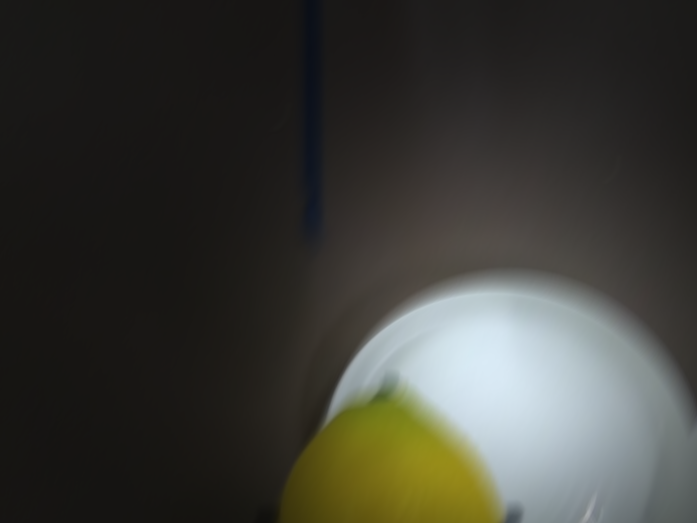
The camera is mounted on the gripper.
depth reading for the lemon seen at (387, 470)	134 millimeters
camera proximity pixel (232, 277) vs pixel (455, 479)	Pixel (455, 479)
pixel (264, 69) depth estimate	299 millimeters
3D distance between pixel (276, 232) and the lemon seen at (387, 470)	181 millimeters
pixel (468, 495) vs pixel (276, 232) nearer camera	Pixel (468, 495)
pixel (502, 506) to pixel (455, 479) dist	164 millimeters
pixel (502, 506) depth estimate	274 millimeters
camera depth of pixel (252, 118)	296 millimeters
